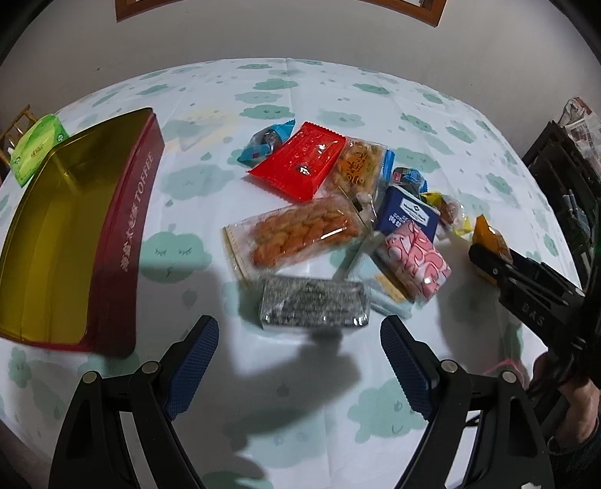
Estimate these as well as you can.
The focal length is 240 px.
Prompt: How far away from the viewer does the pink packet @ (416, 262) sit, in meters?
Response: About 0.13 m from the camera.

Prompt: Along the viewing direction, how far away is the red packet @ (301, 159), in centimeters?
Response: I'd estimate 20 cm.

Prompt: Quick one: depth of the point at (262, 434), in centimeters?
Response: The camera is 11 cm from the point at (262, 434).

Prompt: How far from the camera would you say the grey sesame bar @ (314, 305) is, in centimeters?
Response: It's 12 cm away.

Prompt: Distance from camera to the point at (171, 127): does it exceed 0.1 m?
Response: Yep

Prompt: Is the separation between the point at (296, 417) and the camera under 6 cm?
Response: Nope

